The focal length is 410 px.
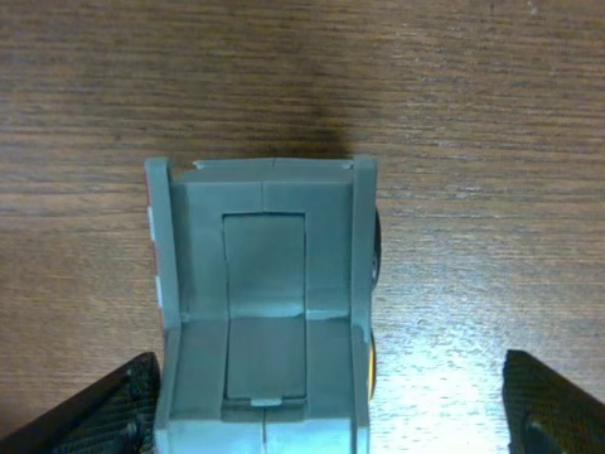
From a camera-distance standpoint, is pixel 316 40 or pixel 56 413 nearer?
pixel 56 413

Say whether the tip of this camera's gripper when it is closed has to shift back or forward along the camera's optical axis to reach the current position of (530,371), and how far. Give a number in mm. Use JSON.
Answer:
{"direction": "back", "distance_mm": 18}

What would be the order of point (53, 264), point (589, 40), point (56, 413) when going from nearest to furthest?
point (56, 413)
point (589, 40)
point (53, 264)

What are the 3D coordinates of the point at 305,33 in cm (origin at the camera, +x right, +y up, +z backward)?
(0.1, 6.4, -13.5)

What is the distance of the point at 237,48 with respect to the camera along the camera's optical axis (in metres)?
0.136

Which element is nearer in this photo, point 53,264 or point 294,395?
point 294,395

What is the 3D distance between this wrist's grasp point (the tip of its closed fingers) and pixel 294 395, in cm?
1.1

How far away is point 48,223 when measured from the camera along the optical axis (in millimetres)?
152

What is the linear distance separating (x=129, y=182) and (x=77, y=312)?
0.056 m

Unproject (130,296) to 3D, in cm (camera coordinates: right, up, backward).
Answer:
(-6.6, -2.7, -16.0)

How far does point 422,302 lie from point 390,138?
0.216 feet

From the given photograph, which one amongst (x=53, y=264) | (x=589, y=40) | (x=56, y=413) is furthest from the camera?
(x=53, y=264)

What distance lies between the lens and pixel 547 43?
0.135 meters

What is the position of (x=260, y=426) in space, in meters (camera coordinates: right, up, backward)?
(-0.008, -0.041, -0.083)

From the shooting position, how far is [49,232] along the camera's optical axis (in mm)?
153

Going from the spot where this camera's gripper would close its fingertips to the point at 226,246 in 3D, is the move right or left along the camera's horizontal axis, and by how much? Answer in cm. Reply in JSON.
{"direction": "left", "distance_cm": 2.1}

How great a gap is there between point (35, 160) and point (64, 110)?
0.069 ft

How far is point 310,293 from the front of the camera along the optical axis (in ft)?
0.309

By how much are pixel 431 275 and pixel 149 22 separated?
0.439 ft

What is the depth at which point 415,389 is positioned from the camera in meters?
0.171

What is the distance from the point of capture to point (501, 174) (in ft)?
0.483

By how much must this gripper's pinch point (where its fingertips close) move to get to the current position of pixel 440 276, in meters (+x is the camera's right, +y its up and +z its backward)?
(0.050, 0.015, -0.063)

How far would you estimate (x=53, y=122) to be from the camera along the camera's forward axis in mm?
143

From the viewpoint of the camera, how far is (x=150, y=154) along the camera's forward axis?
0.145 m

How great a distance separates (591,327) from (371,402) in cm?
9.8

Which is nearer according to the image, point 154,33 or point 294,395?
point 294,395

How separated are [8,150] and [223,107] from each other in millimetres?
76
